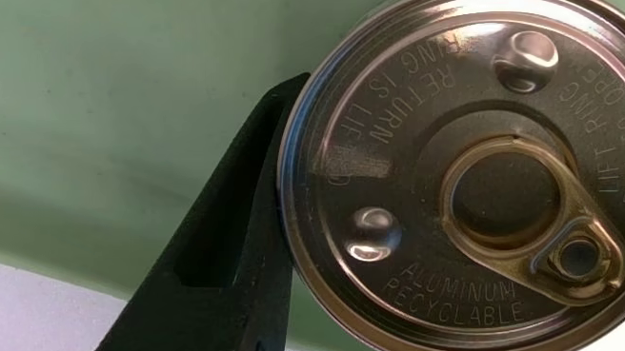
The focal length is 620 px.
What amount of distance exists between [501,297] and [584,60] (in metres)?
0.039

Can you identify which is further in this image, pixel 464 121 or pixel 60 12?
pixel 60 12

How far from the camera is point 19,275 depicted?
0.451ft

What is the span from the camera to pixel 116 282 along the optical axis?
0.134 metres

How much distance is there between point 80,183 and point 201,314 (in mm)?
58

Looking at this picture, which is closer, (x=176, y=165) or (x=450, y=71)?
(x=450, y=71)

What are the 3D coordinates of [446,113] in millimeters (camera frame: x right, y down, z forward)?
(20, -9, 91)

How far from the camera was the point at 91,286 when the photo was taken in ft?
0.433

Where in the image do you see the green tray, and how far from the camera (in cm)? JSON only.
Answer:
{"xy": [94, 18], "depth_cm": 11.3}

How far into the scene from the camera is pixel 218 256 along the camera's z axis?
92 mm

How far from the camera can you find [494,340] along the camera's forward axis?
98 millimetres

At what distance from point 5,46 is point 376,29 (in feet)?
0.218

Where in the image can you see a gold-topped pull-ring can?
(489, 169)

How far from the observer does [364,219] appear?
9.7 centimetres

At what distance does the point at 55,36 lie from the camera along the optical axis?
0.115m

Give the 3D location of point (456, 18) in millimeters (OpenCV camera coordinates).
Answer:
(21, -23, 87)

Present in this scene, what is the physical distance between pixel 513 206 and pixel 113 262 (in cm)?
8.3

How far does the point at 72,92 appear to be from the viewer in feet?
0.390
